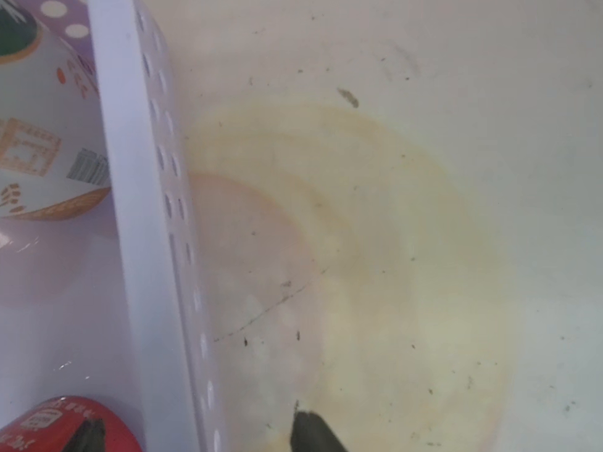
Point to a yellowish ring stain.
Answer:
(410, 289)

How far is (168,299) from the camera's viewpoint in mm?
83

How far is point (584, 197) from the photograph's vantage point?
16.4 centimetres

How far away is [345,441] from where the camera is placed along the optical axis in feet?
0.531

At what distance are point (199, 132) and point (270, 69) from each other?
3.7 cm

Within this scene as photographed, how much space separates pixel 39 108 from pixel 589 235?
175 mm

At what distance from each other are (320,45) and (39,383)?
0.578ft

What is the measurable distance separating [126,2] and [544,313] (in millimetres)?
157

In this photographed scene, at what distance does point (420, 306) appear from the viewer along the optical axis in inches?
6.42

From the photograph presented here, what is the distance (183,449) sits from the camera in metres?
0.083

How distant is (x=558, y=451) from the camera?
0.162 metres

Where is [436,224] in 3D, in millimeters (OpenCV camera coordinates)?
(44, -1, 164)

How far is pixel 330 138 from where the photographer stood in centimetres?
16.5

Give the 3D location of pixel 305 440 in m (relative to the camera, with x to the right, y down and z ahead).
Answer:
(0.000, 0.040, 0.089)

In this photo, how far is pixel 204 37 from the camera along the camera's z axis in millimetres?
167
